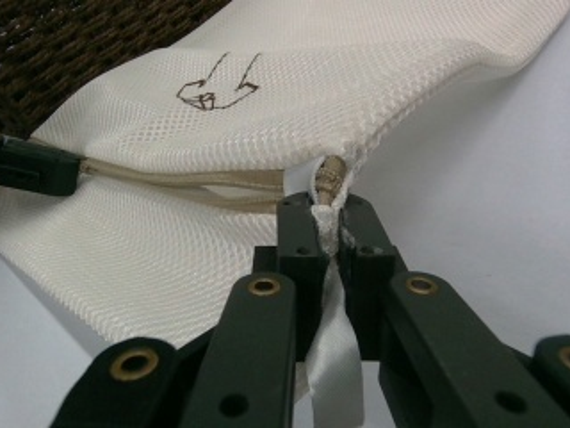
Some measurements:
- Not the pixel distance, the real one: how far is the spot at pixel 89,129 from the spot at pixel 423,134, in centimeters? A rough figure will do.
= 21
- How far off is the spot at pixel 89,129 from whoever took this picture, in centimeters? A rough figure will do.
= 25
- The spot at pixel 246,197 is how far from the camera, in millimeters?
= 181
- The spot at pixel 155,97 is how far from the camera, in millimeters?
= 252
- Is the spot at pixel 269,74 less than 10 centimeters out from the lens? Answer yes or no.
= No
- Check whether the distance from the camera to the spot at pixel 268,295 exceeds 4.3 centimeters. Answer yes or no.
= Yes
